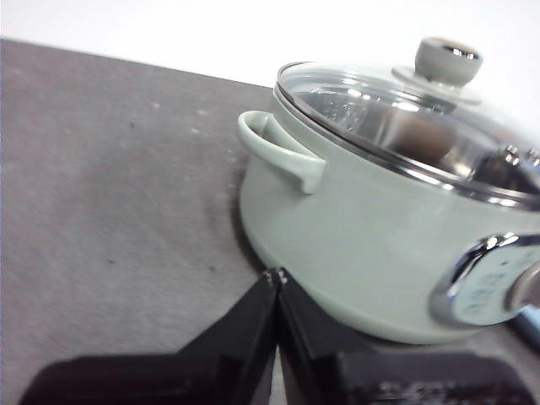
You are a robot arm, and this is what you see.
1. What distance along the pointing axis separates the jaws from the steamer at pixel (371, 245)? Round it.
9 cm.
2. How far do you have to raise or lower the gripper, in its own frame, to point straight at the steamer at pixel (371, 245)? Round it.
Down 3 cm.
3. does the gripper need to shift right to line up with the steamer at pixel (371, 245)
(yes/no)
Yes.
